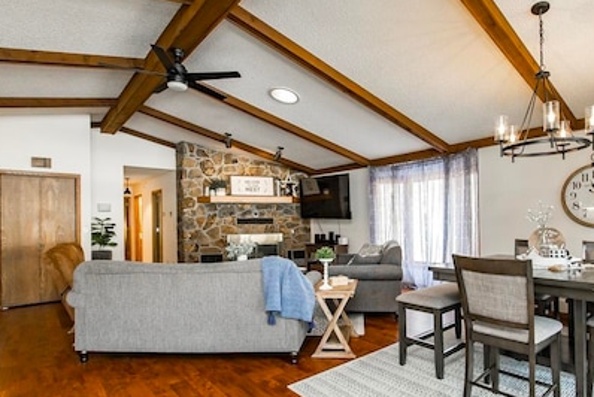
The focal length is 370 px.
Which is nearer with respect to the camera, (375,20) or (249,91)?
(375,20)

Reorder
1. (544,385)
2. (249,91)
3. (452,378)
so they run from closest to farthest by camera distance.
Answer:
1. (544,385)
2. (452,378)
3. (249,91)

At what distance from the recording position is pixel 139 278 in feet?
10.5

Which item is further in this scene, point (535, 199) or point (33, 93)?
point (33, 93)

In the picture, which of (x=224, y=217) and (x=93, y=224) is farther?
(x=224, y=217)

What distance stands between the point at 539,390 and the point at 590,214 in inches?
98.7

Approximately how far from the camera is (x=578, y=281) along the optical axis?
6.30 ft

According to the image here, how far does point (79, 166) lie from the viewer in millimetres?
6305

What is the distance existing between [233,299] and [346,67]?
2.50 m

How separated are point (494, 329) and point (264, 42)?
307 cm

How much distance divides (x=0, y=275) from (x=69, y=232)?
3.16 feet

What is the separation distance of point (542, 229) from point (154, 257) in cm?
822

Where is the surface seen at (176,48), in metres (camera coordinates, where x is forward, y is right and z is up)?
(3.65, -1.05, 1.35)

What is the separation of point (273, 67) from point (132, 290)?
2.69m

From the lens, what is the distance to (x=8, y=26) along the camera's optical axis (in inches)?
136

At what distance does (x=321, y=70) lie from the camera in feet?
12.5

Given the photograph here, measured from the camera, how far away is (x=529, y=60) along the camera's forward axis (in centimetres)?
296

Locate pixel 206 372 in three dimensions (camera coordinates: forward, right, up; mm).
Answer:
(2986, -688, -1387)

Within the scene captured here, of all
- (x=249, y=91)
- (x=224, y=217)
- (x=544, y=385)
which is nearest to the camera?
(x=544, y=385)

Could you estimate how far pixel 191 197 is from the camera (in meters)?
7.54

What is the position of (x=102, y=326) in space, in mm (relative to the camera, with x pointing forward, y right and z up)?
(3302, -1590, -1082)

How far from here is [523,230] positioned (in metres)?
4.38

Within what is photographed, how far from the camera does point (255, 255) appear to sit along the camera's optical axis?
735 cm
